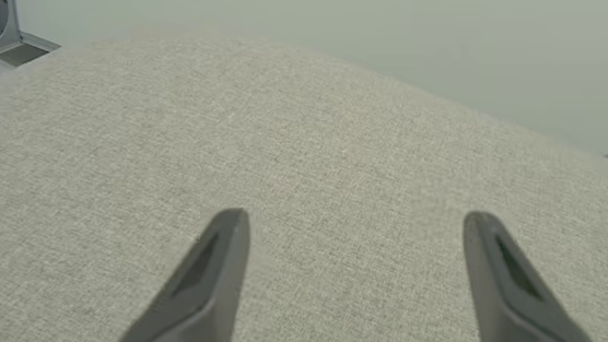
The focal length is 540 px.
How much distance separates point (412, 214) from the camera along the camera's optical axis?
0.938 ft

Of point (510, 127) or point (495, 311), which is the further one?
point (510, 127)

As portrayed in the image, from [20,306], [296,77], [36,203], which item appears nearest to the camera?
[20,306]

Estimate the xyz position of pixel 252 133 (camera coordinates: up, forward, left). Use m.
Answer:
(0.022, 0.325, 0.031)

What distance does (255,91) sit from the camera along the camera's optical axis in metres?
0.371

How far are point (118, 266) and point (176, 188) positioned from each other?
0.057m

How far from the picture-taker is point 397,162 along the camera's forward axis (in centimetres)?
32.4

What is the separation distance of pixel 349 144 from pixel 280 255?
0.107 m

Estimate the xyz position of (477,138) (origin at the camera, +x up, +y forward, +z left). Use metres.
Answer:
(0.024, 0.374, -0.124)

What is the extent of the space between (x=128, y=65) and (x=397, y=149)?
196 millimetres

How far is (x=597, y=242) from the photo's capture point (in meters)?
0.295

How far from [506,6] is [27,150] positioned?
56.5cm

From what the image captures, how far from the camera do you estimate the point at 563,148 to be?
0.398 metres

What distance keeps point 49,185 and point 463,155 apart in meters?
0.242

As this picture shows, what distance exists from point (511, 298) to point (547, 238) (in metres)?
0.236

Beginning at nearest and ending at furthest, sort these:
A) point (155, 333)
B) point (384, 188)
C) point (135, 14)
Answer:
point (155, 333)
point (384, 188)
point (135, 14)

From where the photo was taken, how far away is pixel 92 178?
0.276 meters

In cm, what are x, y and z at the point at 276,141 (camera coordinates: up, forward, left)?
(1.8, 32.3, 1.6)

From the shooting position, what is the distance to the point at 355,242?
26.3 cm

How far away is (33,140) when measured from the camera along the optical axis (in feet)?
0.978

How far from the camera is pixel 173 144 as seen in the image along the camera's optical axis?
1.005 feet

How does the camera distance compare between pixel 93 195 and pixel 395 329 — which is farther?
pixel 93 195

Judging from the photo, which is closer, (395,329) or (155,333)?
(155,333)
